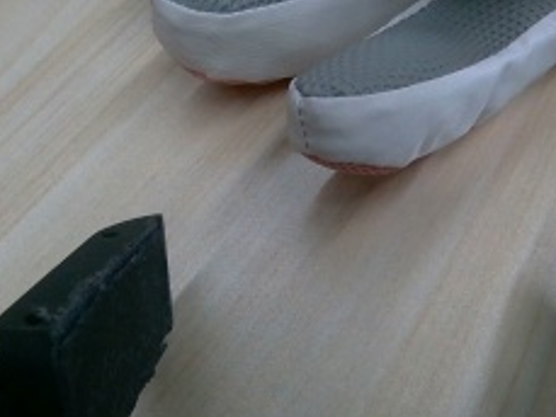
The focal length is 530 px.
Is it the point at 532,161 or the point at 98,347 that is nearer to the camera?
the point at 98,347

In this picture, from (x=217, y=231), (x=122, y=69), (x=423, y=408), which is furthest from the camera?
(x=122, y=69)

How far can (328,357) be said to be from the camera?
0.334ft

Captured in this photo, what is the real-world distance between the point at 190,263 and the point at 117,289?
4.0 cm

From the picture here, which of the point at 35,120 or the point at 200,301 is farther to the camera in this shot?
the point at 35,120

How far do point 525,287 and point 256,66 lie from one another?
76mm

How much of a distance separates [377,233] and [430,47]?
0.131 ft

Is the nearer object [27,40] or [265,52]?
[265,52]

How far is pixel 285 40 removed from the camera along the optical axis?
11.7 centimetres

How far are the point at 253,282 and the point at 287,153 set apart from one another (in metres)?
0.03

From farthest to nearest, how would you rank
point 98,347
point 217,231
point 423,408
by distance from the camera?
1. point 217,231
2. point 423,408
3. point 98,347

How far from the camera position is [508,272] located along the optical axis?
106mm

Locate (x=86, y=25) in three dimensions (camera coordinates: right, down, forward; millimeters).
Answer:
(-51, -50, 148)

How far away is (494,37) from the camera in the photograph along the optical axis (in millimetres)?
102

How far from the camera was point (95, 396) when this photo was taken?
0.224 feet

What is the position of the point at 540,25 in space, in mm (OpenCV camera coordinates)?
(55, -38, 105)

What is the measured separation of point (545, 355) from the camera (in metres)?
0.10

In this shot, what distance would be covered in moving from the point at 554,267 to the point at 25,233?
11.4 centimetres

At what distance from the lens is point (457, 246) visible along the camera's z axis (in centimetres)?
11.0

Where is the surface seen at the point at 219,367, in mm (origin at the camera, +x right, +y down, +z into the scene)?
(-11, 31, 103)

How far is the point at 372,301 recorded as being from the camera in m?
0.11

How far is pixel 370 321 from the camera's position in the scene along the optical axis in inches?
4.10

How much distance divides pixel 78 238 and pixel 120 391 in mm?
52
